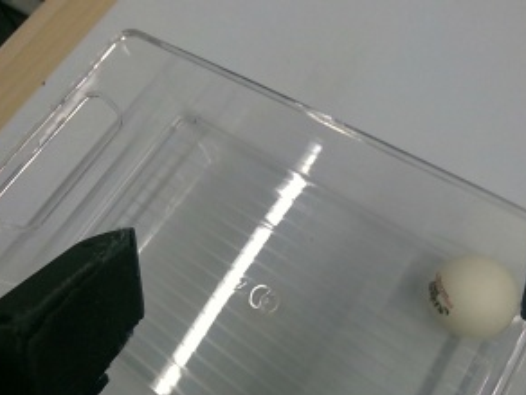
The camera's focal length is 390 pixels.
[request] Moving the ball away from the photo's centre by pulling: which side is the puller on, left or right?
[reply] Right.
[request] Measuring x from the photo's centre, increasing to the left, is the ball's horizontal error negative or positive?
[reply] Negative.
